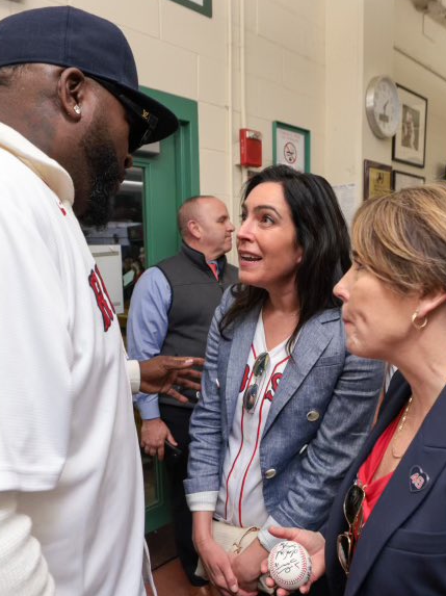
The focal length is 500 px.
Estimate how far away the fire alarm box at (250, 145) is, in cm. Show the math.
Edge pixels: (250, 128), (250, 168)
Real size ≈ 21.5 cm
Apparent size = 168 − 128 = 40 px
Depth = focal length × real size ÷ apparent size = 500 × 21.5 ÷ 40 = 268.8 cm
